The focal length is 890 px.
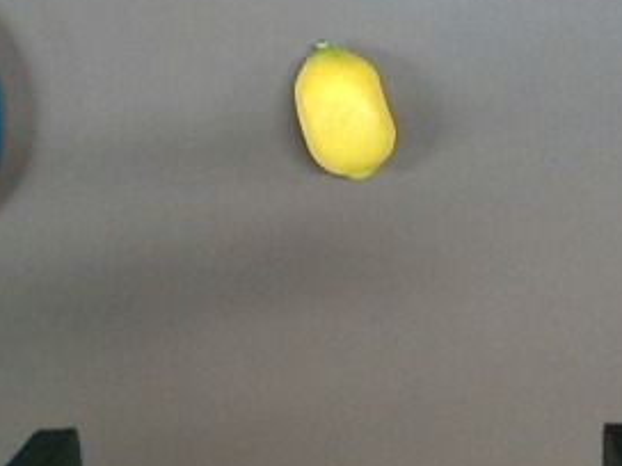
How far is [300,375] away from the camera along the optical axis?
665 millimetres

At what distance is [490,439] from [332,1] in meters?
0.337

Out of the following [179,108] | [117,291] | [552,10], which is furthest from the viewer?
[117,291]

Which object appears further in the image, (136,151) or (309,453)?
(309,453)

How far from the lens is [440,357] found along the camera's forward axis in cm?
64.9

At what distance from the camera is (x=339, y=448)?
67.7cm

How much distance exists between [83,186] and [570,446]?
39.9cm

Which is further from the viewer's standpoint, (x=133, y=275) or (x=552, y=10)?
(x=133, y=275)

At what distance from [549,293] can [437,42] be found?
0.196m

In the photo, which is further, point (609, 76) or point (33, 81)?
point (33, 81)

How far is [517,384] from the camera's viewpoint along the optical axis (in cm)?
64.8

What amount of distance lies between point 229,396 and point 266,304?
76 millimetres

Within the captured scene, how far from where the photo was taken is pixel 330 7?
0.591 meters

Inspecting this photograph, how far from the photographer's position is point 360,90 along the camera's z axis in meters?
0.552

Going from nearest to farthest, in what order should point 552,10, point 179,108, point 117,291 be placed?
point 552,10 < point 179,108 < point 117,291

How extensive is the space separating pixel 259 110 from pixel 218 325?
0.160m

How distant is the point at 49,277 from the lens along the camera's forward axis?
26.24 inches

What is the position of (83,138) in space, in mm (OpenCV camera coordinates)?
(-158, -68, 636)

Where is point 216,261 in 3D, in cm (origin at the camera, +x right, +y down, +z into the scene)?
(-6.6, 1.9, 64.9)

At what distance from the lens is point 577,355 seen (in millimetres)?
636

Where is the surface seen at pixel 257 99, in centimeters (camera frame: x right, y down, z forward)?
(-3.7, -9.3, 61.4)

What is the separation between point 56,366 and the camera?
0.685 m

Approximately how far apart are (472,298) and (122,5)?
0.318m
